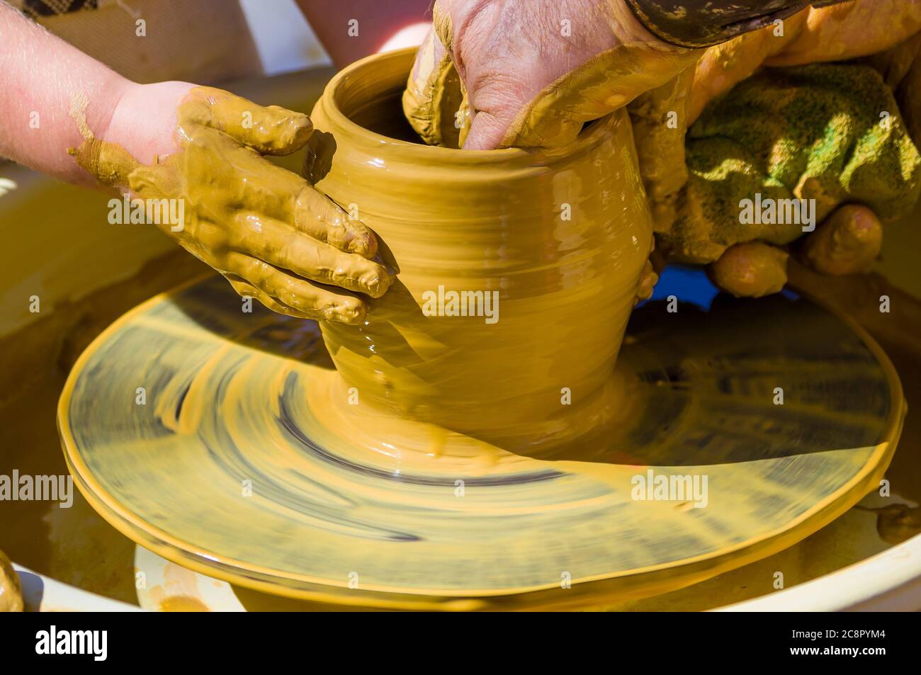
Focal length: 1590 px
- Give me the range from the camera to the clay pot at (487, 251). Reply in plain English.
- That's 26.5 inches.
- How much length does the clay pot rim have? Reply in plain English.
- I make the clay pot rim about 4.7 inches.
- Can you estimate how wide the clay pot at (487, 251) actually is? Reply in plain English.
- It measures about 6.2 inches.
